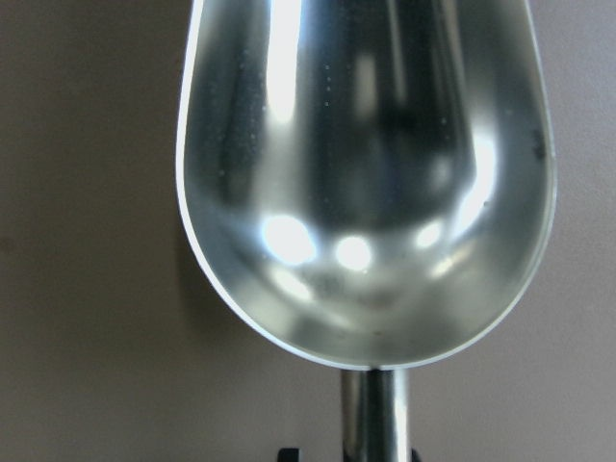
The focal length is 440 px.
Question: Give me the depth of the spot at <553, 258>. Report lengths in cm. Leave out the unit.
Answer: 17.2

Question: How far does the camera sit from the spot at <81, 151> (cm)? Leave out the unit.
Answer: 13.7

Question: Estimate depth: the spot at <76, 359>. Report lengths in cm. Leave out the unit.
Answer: 14.8

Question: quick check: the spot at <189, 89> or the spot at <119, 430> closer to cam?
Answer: spot at <189, 89>

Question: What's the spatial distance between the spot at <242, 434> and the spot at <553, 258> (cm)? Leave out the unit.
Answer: 13.5

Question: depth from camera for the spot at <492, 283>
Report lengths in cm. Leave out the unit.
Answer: 14.6

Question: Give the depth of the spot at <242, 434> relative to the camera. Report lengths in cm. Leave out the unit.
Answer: 16.3

